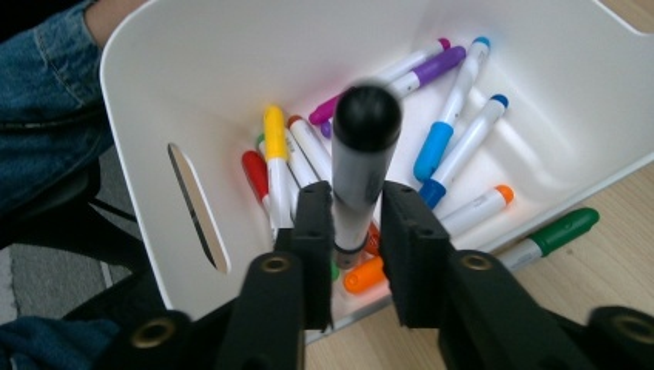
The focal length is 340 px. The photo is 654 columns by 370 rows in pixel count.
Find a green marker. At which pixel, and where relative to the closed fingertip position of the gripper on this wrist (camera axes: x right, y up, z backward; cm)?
(552, 233), offset (14.0, -2.5, -10.6)

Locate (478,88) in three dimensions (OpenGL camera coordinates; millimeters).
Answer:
(124, 78, -271)

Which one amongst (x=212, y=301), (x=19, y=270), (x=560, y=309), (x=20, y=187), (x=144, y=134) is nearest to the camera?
(x=212, y=301)

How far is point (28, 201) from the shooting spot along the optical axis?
0.306m

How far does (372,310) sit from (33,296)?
1350mm

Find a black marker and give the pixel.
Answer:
(358, 165)

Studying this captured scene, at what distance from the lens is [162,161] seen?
16.9 centimetres

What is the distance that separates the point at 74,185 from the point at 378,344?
308mm

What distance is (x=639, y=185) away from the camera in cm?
23.2

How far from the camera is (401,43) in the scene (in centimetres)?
28.1

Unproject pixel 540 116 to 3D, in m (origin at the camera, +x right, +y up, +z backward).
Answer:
(0.160, 0.051, -0.249)

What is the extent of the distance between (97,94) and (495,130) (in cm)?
32.9

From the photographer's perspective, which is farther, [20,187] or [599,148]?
[20,187]

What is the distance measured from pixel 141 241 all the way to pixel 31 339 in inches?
9.18

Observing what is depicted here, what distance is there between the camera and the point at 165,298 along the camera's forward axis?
0.381ft

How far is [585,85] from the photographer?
215mm

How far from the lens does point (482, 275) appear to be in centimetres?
6.5

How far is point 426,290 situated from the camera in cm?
7.4
